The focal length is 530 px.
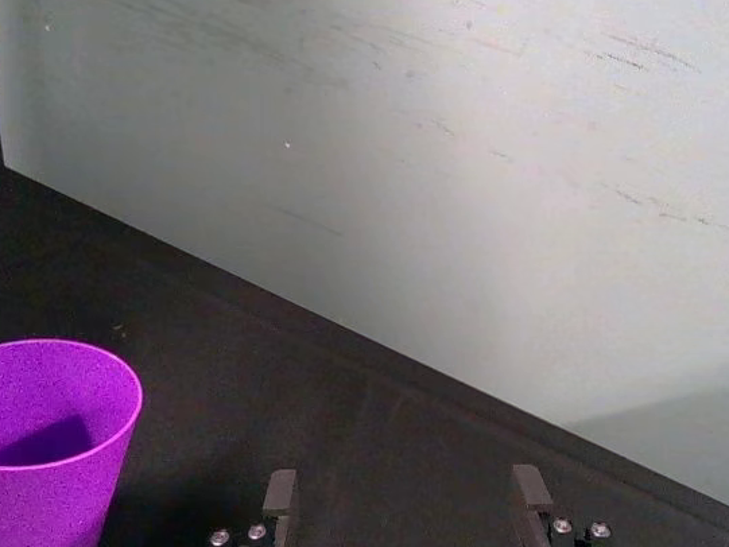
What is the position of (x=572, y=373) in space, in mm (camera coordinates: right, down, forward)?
(279, 135, 706)

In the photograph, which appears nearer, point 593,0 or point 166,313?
point 166,313

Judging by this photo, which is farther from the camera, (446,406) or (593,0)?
(593,0)

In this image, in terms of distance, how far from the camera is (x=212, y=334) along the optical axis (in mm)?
380

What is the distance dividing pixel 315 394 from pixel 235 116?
1.647ft

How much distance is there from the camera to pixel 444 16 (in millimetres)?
614

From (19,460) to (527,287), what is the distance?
0.593 metres

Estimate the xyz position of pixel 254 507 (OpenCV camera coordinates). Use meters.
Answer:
(-0.059, 0.125, 0.278)

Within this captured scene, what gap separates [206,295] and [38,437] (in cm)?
20.8

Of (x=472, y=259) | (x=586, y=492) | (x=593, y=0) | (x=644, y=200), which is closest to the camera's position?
(x=586, y=492)

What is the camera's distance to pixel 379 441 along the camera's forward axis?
33.8 centimetres

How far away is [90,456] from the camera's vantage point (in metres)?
0.160

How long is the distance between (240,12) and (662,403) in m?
0.744

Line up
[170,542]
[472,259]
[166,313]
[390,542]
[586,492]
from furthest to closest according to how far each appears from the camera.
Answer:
[472,259]
[166,313]
[586,492]
[390,542]
[170,542]

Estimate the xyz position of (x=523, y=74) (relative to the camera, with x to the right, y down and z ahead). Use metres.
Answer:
(0.181, -0.226, 0.607)

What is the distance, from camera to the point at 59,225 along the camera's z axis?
0.438m

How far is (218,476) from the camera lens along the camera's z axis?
0.943 ft

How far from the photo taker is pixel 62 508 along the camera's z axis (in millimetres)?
168

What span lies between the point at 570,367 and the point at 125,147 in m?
0.721

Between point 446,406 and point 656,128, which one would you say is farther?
point 656,128

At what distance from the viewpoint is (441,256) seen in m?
0.709

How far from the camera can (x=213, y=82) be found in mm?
731

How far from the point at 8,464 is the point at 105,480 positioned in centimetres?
6.1
